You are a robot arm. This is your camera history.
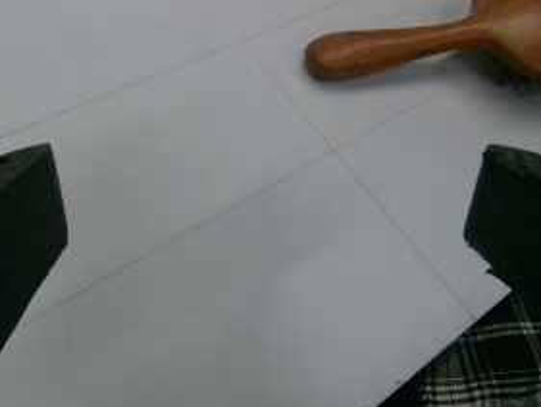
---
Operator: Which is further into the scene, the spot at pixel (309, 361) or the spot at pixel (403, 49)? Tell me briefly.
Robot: The more distant is the spot at pixel (403, 49).
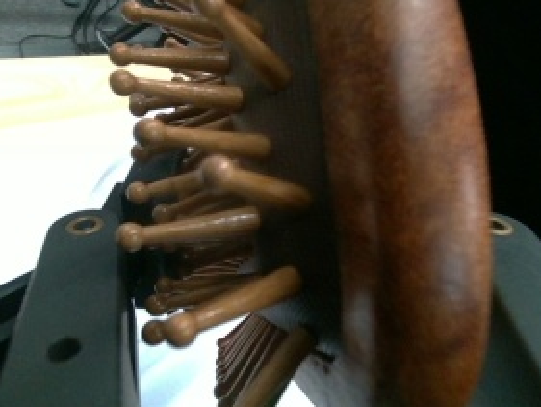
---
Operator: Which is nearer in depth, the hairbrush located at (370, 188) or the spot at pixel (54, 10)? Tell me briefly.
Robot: The hairbrush located at (370, 188), I think.
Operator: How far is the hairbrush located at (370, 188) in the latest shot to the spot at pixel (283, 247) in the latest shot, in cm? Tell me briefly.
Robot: Just about 2.7 centimetres.
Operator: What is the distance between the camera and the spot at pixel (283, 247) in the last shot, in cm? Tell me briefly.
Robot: About 7.6 centimetres.
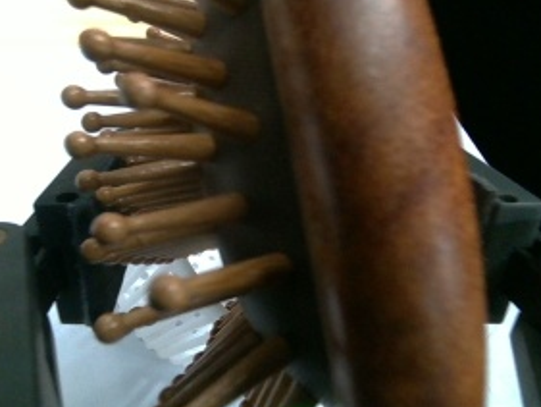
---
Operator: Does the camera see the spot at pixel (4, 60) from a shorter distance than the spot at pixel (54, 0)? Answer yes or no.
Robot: yes
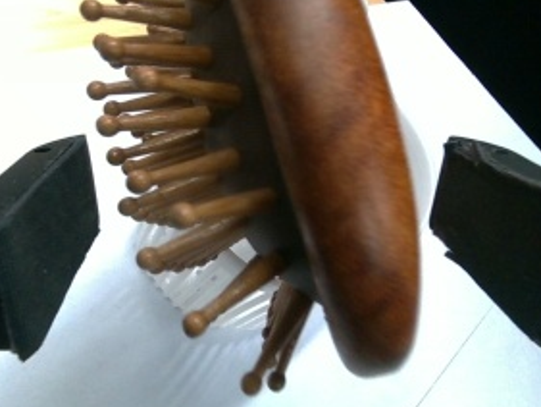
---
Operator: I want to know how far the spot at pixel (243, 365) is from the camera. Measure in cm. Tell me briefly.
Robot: It's about 21.5 centimetres away.
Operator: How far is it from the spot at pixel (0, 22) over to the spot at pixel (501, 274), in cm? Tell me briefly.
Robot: 30.9 centimetres
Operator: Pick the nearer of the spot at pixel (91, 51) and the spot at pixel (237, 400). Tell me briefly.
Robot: The spot at pixel (237, 400), by the look of it.
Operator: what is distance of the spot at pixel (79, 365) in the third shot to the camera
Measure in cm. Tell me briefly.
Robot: The spot at pixel (79, 365) in the third shot sits about 17.4 centimetres away.
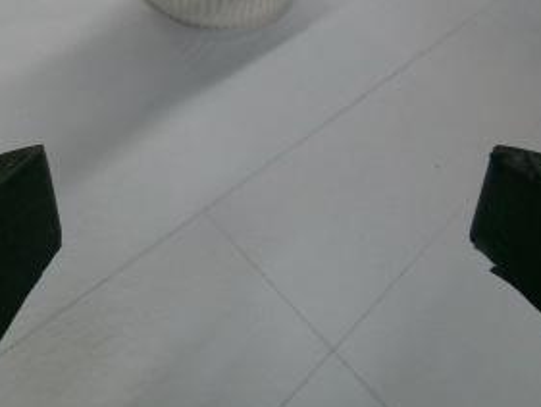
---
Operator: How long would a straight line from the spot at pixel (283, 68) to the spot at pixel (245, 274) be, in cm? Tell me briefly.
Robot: It comes to 14.8 centimetres.
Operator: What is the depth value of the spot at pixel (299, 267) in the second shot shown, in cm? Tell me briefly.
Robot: Approximately 7.3 centimetres.
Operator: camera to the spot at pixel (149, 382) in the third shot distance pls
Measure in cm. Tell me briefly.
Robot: Depth: 18.7 centimetres.
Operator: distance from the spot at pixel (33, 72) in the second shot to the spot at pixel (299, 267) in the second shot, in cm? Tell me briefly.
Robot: Just about 42.4 centimetres.
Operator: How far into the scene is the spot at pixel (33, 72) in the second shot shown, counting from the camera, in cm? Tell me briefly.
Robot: 39.3 centimetres.
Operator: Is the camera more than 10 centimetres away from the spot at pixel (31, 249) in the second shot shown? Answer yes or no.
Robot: yes
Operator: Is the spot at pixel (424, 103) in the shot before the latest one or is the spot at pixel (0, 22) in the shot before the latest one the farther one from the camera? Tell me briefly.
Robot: That's the spot at pixel (424, 103) in the shot before the latest one.
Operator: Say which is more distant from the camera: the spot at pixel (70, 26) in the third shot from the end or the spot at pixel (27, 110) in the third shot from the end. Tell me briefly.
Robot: The spot at pixel (70, 26) in the third shot from the end, it's more distant.
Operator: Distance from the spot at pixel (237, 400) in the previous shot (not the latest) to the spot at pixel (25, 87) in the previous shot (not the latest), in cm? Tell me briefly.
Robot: I get 21.0 centimetres.
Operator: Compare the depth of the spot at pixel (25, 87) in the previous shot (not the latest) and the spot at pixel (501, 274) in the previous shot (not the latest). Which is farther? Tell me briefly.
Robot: I'd go with the spot at pixel (25, 87) in the previous shot (not the latest).
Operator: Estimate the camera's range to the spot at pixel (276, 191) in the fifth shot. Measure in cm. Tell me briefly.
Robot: It's roughly 23.1 centimetres from the lens.
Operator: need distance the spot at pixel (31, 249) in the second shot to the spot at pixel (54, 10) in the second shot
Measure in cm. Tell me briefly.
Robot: My estimate is 142.0 centimetres.
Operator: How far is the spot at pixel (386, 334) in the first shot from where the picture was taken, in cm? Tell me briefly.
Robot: About 19.0 centimetres from the camera.
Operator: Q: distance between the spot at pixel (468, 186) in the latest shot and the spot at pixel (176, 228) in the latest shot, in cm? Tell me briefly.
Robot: 17.7 centimetres or so.
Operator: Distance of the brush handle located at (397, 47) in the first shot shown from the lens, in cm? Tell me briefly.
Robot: Somewhere near 24.5 centimetres.
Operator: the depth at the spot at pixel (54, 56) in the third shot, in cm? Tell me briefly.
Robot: Somewhere near 24.2 centimetres.
